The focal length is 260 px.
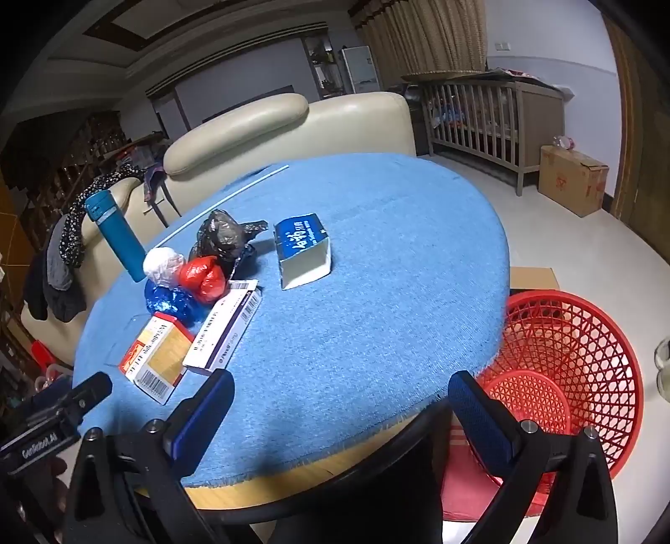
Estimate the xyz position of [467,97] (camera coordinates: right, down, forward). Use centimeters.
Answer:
(99.3, -152.7, 136.4)

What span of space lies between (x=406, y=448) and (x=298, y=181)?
0.58 m

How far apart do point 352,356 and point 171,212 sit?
89.8cm

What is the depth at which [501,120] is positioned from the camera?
121.5 centimetres

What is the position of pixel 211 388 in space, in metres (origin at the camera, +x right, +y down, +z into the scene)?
(-0.048, 0.036, 0.084)

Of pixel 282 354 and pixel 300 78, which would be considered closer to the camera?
pixel 282 354

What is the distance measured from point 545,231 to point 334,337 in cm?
156.4

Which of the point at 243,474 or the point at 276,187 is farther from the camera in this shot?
the point at 276,187

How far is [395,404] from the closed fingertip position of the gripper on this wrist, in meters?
0.06

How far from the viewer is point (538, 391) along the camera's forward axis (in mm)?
268

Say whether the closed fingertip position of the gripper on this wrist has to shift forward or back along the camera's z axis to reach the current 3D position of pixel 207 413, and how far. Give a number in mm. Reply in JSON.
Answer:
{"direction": "back", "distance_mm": 54}

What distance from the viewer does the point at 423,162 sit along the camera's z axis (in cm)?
48.5

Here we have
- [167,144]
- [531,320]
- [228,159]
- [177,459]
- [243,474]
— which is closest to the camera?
[177,459]

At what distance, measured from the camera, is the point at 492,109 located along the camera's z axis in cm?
122.4

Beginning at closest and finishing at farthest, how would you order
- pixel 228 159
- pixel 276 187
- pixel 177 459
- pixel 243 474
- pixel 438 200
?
1. pixel 177 459
2. pixel 243 474
3. pixel 438 200
4. pixel 276 187
5. pixel 228 159

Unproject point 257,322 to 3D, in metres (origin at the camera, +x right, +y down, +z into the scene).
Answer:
(-0.082, 0.028, 0.251)

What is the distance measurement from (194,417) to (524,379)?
1.298ft

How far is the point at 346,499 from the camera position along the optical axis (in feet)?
0.40

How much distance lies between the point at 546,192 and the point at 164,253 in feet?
7.10

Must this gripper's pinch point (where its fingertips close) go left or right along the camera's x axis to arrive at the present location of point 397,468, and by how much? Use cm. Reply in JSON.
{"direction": "right", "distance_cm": 3.6}

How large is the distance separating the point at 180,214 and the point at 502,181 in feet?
7.09

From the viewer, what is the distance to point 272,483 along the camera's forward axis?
0.14 meters

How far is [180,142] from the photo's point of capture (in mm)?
628

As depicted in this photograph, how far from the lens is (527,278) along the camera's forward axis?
1.322 ft

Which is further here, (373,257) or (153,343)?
(373,257)

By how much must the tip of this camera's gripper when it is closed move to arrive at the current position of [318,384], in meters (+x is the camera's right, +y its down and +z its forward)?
(-0.017, 0.031, 0.057)

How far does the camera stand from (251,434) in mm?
165
